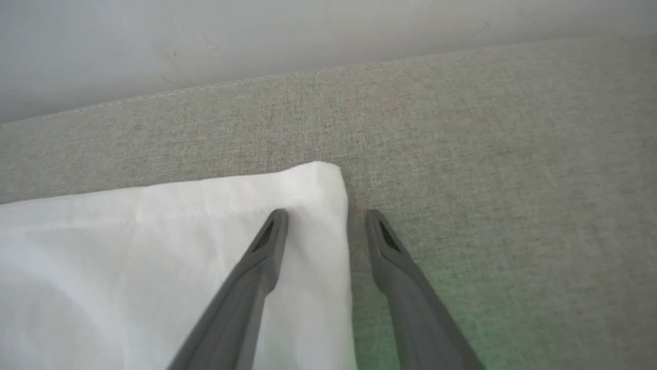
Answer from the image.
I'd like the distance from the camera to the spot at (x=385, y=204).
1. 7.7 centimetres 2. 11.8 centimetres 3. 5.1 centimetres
2. 11.8 centimetres
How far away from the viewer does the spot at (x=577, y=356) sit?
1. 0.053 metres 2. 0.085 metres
2. 0.085 metres
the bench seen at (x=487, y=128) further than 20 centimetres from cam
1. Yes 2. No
2. No
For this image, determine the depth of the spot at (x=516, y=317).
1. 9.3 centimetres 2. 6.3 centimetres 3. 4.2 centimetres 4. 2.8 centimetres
1. 9.3 centimetres
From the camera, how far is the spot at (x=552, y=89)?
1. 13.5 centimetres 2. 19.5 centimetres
1. 13.5 centimetres
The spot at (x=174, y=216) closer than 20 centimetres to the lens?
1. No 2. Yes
2. Yes
